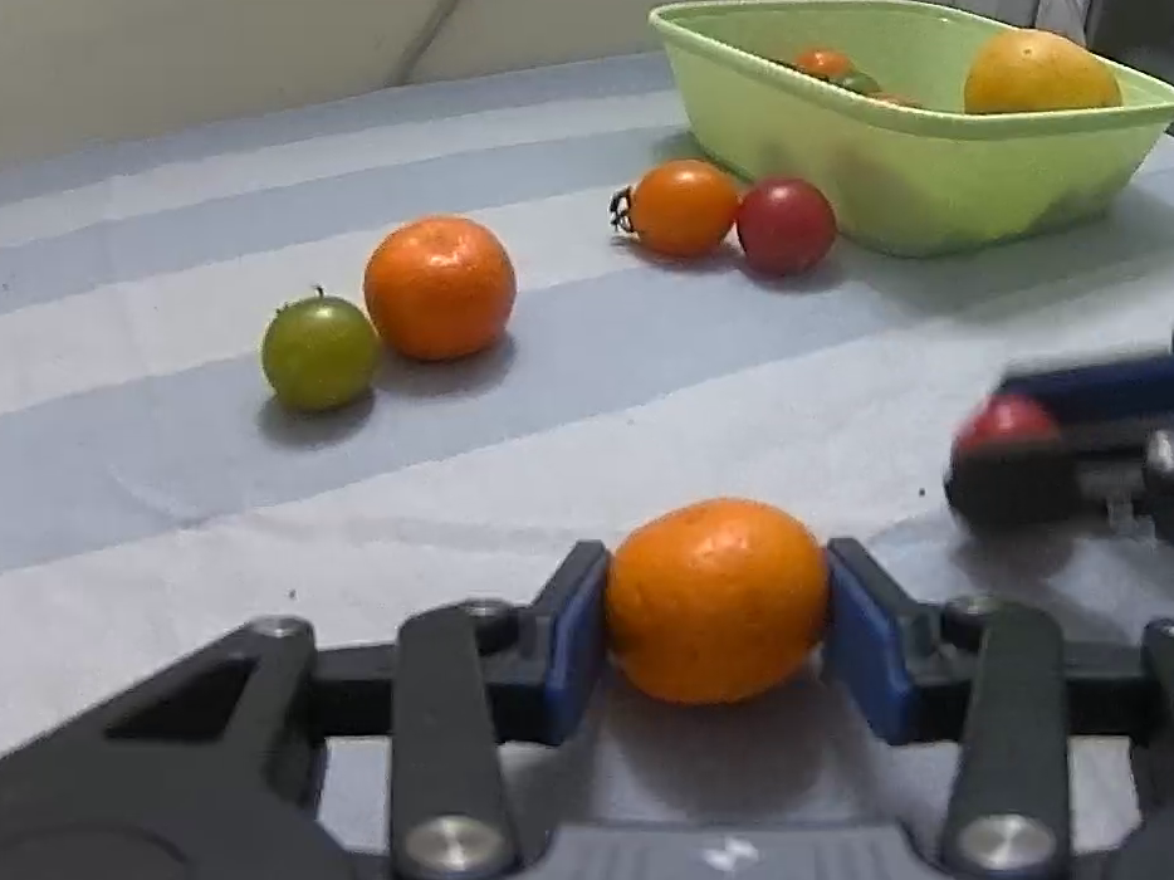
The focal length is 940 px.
Q: Suppose a cable pulls the small orange fruit located at [717, 591] and the orange tomato located at [681, 205] toward the lens at the same speed. Does the orange tomato located at [681, 205] arrive first?
A) no B) yes
A: A)
Q: If someone looks at this photo as it is, which side, left or right, should they search for the green tomato located at [318, 352]?
A) left B) right
A: A)
Q: Judging sizes from this photo as if everything were the same distance away, would you overestimate or underestimate the size of the red tomato located at [786, 228] relative to the small orange fruit located at [717, 591]?
A) overestimate B) underestimate
A: B)
Q: If we cropped this photo down to only its right half, would the green tomato located at [318, 352] still be in it?
A) yes B) no
A: B)
